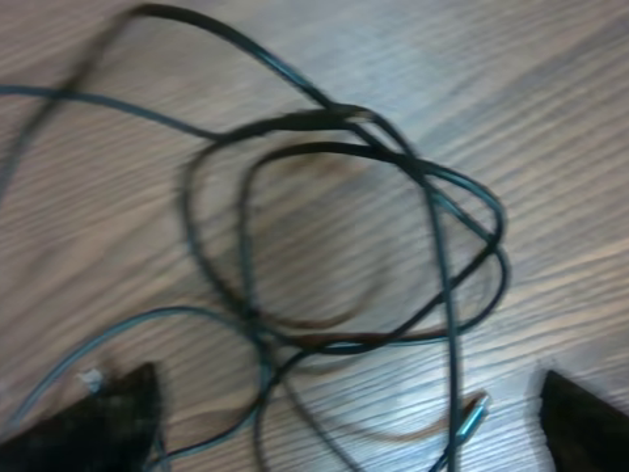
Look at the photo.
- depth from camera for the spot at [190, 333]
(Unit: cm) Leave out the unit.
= 25.7
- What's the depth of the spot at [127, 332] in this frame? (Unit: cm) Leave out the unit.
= 25.9
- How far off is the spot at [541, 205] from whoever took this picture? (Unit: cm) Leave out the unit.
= 23.2
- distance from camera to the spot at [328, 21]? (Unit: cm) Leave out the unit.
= 22.6
